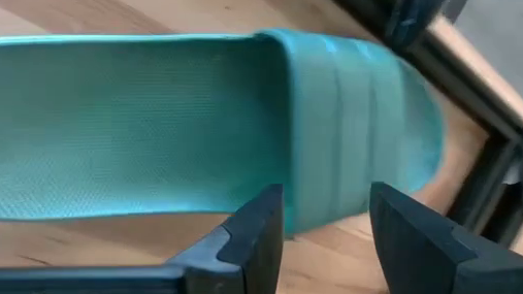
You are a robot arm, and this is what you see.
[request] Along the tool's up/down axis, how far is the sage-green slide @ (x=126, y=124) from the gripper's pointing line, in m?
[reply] That's 0.006 meters up, gripper frame.
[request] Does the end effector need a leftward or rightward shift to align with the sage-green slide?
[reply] Easy: left.
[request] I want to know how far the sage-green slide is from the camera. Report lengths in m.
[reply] 0.161 meters or so.
